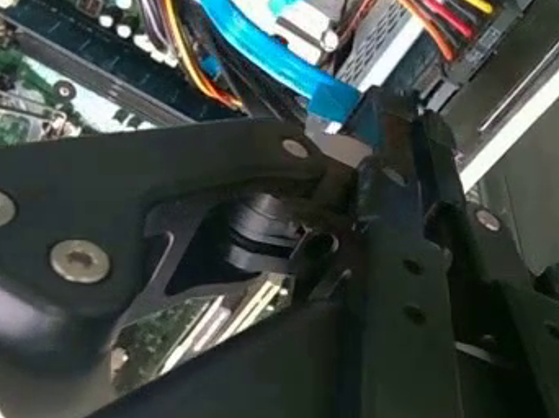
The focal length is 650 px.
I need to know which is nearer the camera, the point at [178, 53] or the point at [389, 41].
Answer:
the point at [389, 41]
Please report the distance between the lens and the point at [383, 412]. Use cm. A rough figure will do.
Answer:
7 centimeters
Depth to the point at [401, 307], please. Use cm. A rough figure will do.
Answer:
8 centimeters
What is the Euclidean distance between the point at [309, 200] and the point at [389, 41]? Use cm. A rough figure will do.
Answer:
8 centimeters
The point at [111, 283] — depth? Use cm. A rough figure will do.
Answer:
7 centimeters
